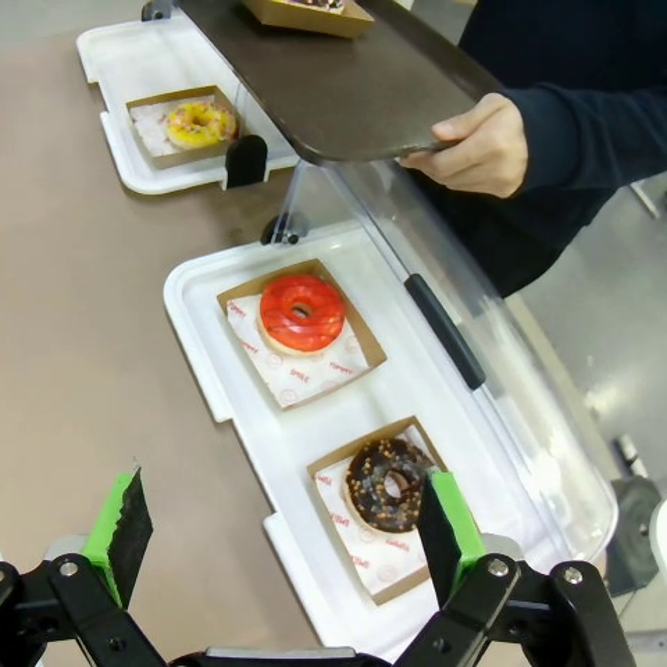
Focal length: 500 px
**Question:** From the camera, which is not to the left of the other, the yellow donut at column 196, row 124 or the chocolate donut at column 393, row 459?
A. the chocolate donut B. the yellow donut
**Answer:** A

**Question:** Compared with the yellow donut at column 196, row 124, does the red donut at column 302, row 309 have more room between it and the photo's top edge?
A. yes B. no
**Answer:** A

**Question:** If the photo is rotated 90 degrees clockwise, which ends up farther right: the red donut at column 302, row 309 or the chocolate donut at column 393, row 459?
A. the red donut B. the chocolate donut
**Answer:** A

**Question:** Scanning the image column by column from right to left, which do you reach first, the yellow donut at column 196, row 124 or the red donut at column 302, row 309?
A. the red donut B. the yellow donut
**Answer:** A

